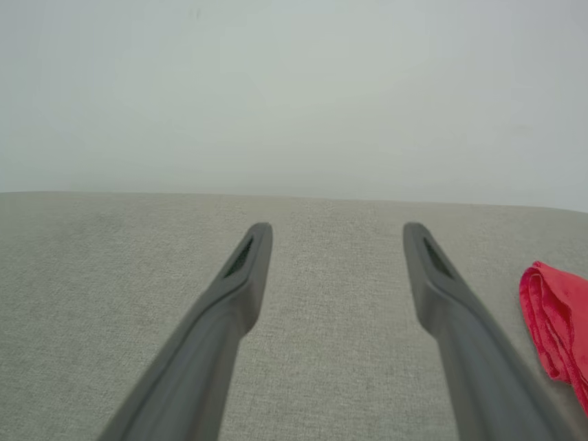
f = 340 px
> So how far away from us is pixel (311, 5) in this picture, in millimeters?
510 mm.
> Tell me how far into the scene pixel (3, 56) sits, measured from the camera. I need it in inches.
26.8 in.
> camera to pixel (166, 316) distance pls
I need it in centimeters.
30.9 cm.
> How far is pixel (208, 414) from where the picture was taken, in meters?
0.065 m.
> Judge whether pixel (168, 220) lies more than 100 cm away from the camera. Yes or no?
No.
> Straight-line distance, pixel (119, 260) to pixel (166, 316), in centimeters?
11.7 cm.
